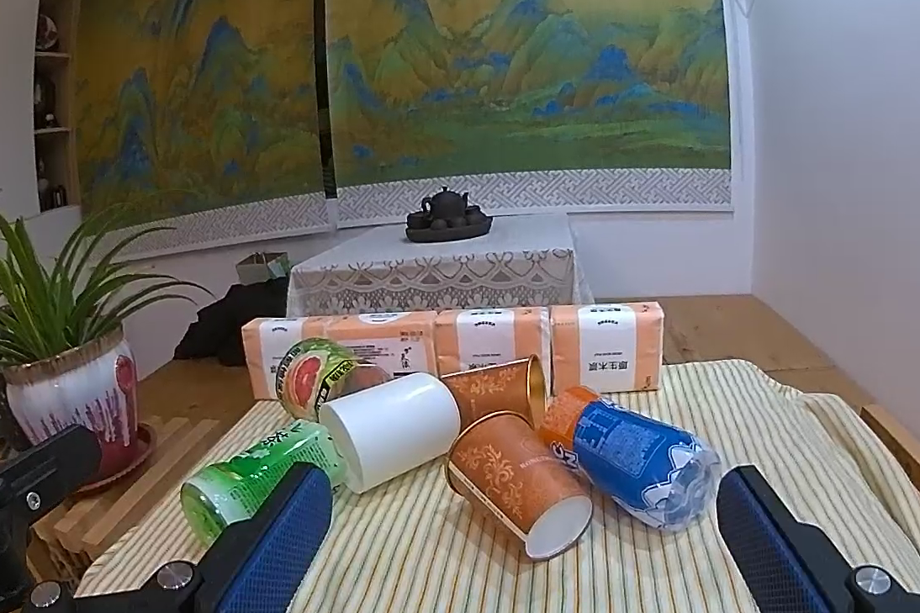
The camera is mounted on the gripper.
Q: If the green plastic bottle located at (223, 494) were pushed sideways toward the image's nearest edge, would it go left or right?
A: left
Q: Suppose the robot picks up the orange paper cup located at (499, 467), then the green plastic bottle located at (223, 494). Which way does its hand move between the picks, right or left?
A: left
